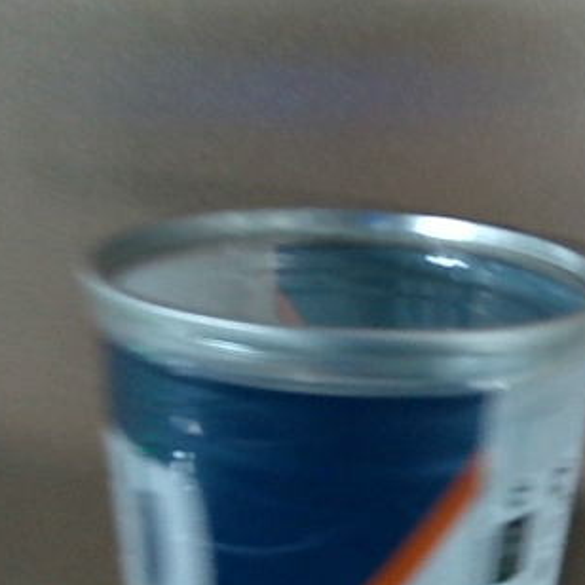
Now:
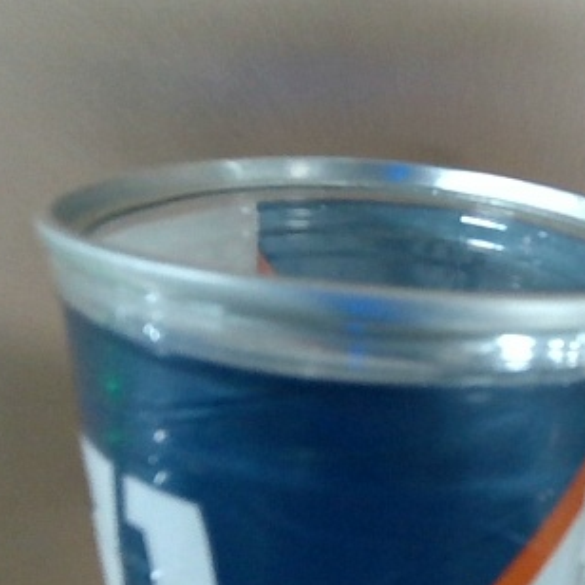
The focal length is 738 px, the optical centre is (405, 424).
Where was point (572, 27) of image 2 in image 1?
out of view
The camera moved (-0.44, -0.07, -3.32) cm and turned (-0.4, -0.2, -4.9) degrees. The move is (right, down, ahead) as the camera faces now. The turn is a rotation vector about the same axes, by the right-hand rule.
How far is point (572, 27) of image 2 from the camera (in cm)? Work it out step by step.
Match in image 1: out of view, so can't triangulate
Depth ≈ 14.9 cm
